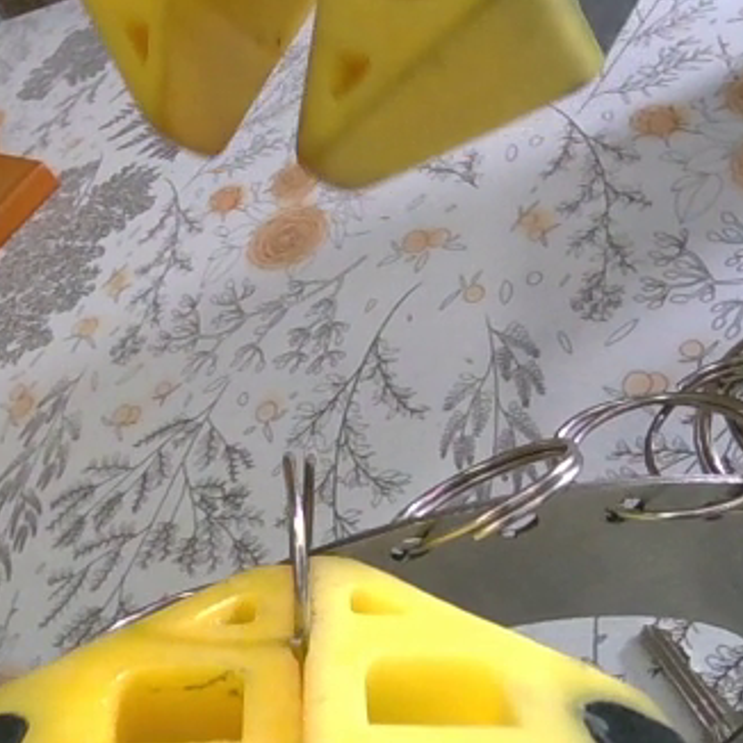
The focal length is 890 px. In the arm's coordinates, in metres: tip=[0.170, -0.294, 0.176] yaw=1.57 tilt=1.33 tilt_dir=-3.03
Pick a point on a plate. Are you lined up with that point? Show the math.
Plate: pixel (689, 566)
Where the gripper would land, going straight down: below the image
Offset right in the image: about 0.039 m
Offset up in the image: about 0.019 m
Image right, in the arm's axes = (cos(yaw), sin(yaw)) = (cos(1.57), sin(1.57)) = (0.001, 1.000)
Image up, in the arm's axes = (-sin(yaw), cos(yaw)) = (-1.000, 0.001)
Move = offset right * image right + offset up * image up = 0.039 * (0.001, 1.000) + 0.019 * (-1.000, 0.001) = (-0.019, 0.039) m
Target = tip + move = (0.170, -0.294) + (-0.019, 0.039) = (0.151, -0.255) m
Distance to move = sqrt((-0.019)^2 + 0.039^2) = 0.043 m
Lined up (within 0.02 m)? 0.043 >= 0.02, so no
